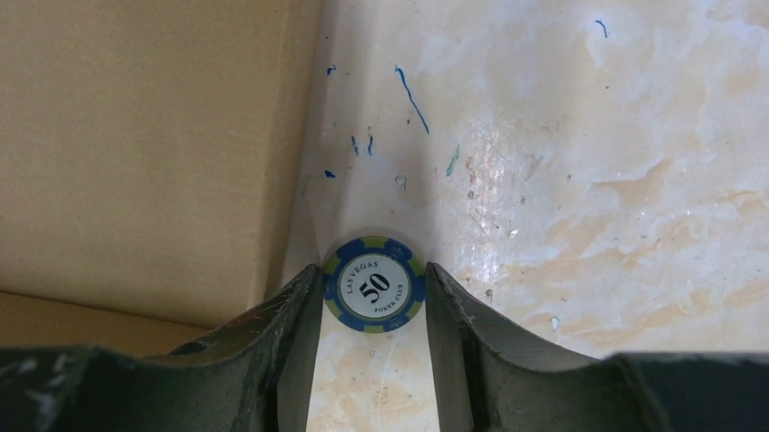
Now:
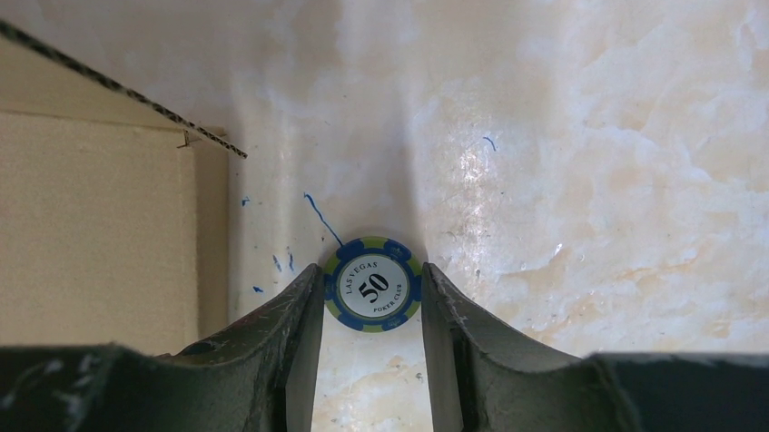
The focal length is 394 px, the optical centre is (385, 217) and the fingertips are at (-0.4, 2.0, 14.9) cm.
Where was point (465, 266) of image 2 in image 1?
[556, 168]
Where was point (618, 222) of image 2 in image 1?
[728, 134]
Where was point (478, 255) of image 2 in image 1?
[571, 157]
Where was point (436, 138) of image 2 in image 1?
[545, 16]
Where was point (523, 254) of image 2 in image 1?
[620, 161]
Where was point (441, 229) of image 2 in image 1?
[537, 122]
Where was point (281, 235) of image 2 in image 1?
[364, 113]
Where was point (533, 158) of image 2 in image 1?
[646, 50]
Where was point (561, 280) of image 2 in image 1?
[657, 196]
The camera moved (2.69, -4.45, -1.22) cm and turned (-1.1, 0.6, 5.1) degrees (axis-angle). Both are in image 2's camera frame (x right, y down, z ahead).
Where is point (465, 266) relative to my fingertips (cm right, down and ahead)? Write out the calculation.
Match in image 1: (556, 168)
Lens distortion: small
Corrected for the turn = (556, 168) rotated by (1.1, -0.6, -5.1) degrees = (546, 146)
Parallax in y = 146 − 266 = -120 px
Pixels from centre = 146 − 217 = -71 px
Depth = (focal length × move down − pixels from centre × move ahead) ÷ parallax = (394 × (-4.45) − (-71) × (-1.22)) ÷ (-120) = (-1753.3 − 86.62) ÷ (-120) = -1839.92 ÷ (-120) = 15.3 cm
Right of the camera = (x − centre x) × depth ÷ focal length = (465 − 385) × 15.3 ÷ 394 = 3.1 cm
Down from the camera = (y − centre y) × depth ÷ focal length = (266 − 217) × 15.3 ÷ 394 = 1.9 cm
From the fingertips = (right, down, depth) − fingertips = (3.1, 1.9, 15.3) − (-0.4, 2.0, 14.9) = (3.5, -0.1, 0.4) cm
Between the fingers? maybe
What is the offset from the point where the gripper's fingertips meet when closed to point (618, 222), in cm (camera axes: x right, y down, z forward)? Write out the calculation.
Match in image 1: (728, 134)
Lens distortion: small
Corrected for the turn = (728, 134) rotated by (1.1, -0.6, -5.1) degrees = (713, 97)
Parallax in y = 97 − 222 = -125 px
Pixels from centre = 97 − 217 = -120 px
Depth = (focal length × move down − pixels from centre × move ahead) ÷ parallax = (394 × (-4.45) − (-120) × (-1.22)) ÷ (-125) = (-1753.3 − 146.4) ÷ (-125) = -1899.7 ÷ (-125) = 15.2 cm
Right of the camera = (x − centre x) × depth ÷ focal length = (618 − 385) × 15.2 ÷ 394 = 9.0 cm
Down from the camera = (y − centre y) × depth ÷ focal length = (222 − 217) × 15.2 ÷ 394 = 0.2 cm
From the fingertips = (right, down, depth) − fingertips = (9.0, 0.2, 15.2) − (-0.4, 2.0, 14.9) = (9.4, -1.8, 0.3) cm
Between the fingers? no
